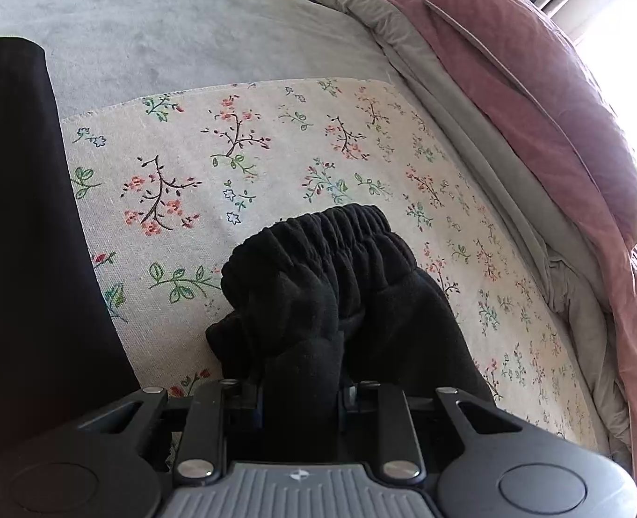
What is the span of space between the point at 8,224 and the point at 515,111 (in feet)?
2.138

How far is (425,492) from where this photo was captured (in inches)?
2.08

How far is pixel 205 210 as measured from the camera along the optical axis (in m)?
0.200

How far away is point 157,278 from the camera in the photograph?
165 millimetres

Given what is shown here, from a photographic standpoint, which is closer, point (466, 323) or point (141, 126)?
point (141, 126)

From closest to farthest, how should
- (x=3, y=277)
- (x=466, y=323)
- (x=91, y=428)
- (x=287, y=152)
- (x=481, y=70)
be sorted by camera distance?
1. (x=91, y=428)
2. (x=3, y=277)
3. (x=287, y=152)
4. (x=466, y=323)
5. (x=481, y=70)

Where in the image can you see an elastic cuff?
(333,225)

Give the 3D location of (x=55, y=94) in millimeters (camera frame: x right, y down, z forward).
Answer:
(-170, -114, 163)

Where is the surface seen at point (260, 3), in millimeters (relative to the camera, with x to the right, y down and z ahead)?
(-70, -341, 367)

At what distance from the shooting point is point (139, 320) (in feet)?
0.490

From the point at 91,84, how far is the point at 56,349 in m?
0.185

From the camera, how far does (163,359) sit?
0.148m

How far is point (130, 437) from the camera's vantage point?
0.062m

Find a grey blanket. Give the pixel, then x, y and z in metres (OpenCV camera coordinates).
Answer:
[169,32], at (-0.131, -0.210, 0.248)

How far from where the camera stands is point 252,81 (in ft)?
0.931

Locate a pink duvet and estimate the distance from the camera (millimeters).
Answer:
[543, 131], 477 millimeters

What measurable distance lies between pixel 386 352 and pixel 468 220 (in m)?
0.312

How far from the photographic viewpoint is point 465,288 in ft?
1.094

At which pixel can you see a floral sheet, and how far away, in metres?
(262, 154), 0.251 metres

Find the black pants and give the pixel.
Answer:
(337,289)

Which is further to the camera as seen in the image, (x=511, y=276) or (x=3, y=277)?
(x=511, y=276)

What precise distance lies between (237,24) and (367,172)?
0.221 metres
